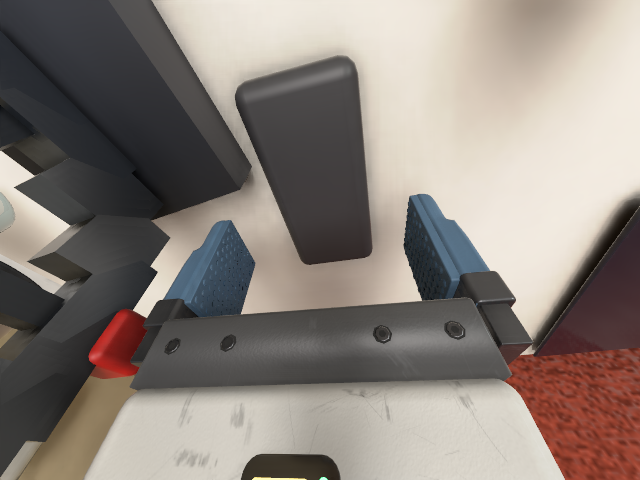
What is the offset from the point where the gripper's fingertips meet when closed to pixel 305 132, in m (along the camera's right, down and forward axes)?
(-0.008, -0.050, -0.019)

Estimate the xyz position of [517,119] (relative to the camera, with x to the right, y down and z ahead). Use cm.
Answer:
(10.7, -6.6, 12.3)

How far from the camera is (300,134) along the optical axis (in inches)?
4.46

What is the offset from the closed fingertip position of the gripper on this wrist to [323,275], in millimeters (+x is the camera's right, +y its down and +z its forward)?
(3, 38, 90)

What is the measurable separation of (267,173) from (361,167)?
0.05 metres

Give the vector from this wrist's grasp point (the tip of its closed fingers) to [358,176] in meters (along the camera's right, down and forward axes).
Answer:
(0.021, -0.033, -0.002)

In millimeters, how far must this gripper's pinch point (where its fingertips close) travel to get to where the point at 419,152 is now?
77

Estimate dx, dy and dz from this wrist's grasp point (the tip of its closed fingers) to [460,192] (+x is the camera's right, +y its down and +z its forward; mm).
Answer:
(95, -29, 23)

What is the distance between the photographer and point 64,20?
3.11 inches

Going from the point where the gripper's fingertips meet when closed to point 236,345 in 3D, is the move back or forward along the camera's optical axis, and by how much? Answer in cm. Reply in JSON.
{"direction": "back", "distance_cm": 6.8}

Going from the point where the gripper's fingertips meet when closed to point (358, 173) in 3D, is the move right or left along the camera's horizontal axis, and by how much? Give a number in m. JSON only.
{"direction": "right", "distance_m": 0.021}

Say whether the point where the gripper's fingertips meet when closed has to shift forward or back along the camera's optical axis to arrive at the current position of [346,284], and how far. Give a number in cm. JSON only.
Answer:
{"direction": "forward", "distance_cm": 10.0}

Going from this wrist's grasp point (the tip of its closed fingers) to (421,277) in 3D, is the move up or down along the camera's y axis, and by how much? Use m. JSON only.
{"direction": "down", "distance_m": 0.021}

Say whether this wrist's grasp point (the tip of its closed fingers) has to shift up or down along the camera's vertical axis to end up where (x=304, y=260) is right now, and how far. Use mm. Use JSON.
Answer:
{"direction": "down", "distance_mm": 20}

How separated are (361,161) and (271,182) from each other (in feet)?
0.17

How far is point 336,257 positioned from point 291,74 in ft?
0.39

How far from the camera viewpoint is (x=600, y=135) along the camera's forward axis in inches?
5.02

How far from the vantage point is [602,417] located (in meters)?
0.32

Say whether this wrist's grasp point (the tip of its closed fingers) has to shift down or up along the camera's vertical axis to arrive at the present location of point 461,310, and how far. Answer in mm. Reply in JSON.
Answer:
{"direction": "down", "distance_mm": 22}

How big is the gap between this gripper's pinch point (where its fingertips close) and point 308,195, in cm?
2.6
